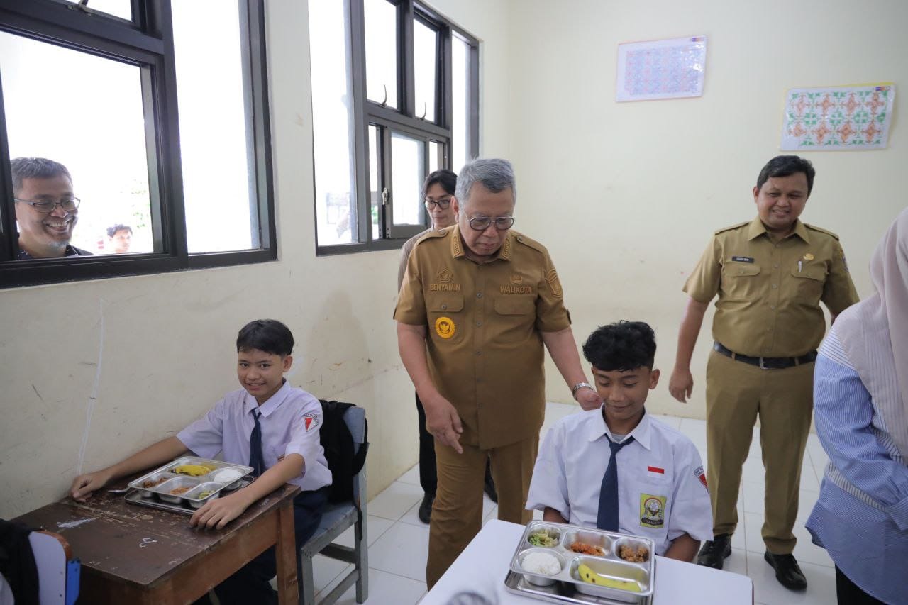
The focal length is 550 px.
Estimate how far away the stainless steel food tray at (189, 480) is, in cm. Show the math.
Opposite edges: (125, 497), (251, 469)
Actual span ~ 36.2 cm
Apparent span = sqrt((251 - 125)**2 + (497 - 469)**2) = 129 px
Distance = focal length * actual span / apparent span = 550 * 36.2 / 129 = 154.3 cm
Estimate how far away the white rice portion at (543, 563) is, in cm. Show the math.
Opposite edges: (521, 561), (561, 568)
Actual span ~ 7.9 cm
Apparent span = sqrt((561 - 521)**2 + (568 - 561)**2) = 41 px
Distance = focal length * actual span / apparent span = 550 * 7.9 / 41 = 106.0 cm
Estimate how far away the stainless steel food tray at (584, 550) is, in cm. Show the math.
Opposite edges: (512, 558), (655, 583)
Actual span ~ 28.2 cm
Apparent span = sqrt((655 - 512)**2 + (583 - 558)**2) = 145 px
Distance = focal length * actual span / apparent span = 550 * 28.2 / 145 = 107.0 cm
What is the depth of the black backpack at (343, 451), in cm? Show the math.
Opposite edges: (343, 402), (343, 502)
Actual span ~ 35.3 cm
Apparent span = 502 - 402 = 100 px
Distance = focal length * actual span / apparent span = 550 * 35.3 / 100 = 194.2 cm
